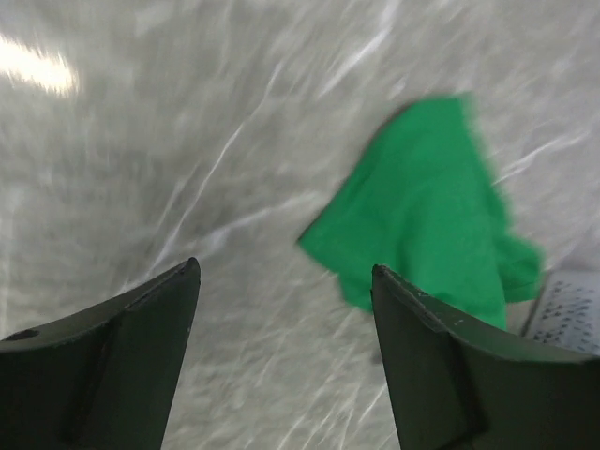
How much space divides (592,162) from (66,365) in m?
0.663

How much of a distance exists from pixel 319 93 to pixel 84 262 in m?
0.186

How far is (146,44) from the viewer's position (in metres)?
0.196

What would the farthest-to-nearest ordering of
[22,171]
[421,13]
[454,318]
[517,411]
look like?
[421,13], [22,171], [454,318], [517,411]

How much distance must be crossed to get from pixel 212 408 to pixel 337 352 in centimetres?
11.8

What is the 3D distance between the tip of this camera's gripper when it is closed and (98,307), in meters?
0.071

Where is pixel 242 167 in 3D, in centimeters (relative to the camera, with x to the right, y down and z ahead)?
(-3.7, -4.0, 24.2)

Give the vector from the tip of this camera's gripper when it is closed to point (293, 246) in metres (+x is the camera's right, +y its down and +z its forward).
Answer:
(0.002, -0.004, 0.131)

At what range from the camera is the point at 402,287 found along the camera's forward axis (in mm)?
116

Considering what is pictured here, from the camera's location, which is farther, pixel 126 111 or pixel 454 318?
pixel 126 111

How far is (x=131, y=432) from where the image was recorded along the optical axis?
0.304ft

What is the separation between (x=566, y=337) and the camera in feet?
1.564

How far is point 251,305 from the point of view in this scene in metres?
0.272

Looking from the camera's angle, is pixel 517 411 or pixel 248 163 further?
pixel 248 163

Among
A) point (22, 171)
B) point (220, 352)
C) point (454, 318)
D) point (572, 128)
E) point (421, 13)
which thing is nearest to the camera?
point (454, 318)

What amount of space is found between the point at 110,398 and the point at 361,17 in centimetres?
27.7

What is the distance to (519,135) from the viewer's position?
1.339ft

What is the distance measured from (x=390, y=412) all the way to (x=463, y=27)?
39.3 centimetres

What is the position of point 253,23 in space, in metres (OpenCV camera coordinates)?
(-0.028, -0.125, 0.223)

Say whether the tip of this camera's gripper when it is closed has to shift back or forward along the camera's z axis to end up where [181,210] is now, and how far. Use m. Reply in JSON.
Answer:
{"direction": "forward", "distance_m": 0.079}

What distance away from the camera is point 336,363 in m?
0.337

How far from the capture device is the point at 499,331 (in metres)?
0.082

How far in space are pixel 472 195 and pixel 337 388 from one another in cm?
21.6

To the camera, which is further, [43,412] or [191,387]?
[191,387]

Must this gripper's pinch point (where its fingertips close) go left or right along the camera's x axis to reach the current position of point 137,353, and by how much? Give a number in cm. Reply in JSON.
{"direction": "left", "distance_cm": 3.6}

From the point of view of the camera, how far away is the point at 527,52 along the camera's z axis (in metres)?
0.378

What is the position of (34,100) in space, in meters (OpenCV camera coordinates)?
(-0.129, -0.062, 0.176)
